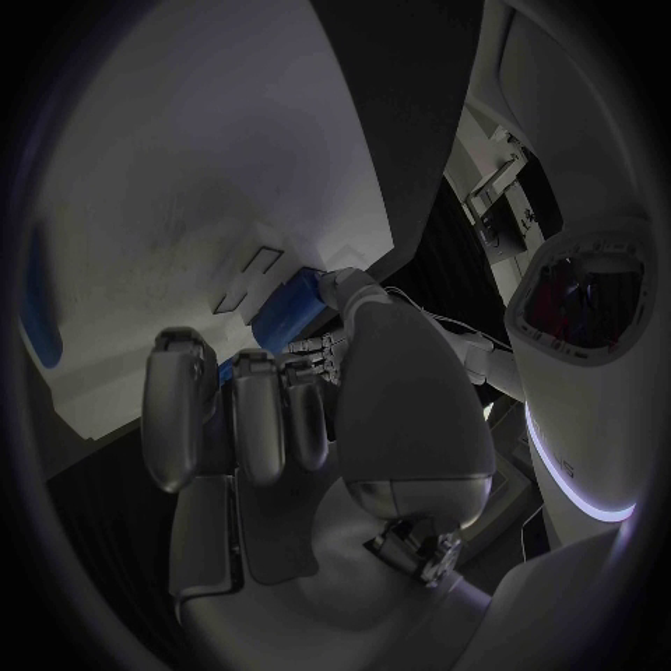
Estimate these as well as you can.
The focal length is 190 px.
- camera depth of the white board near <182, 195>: 0.048 m.
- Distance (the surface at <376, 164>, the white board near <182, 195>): 0.109 m.
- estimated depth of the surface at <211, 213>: 0.064 m.
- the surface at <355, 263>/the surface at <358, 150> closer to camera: The surface at <358, 150>.
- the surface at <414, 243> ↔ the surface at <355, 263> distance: 0.260 m.
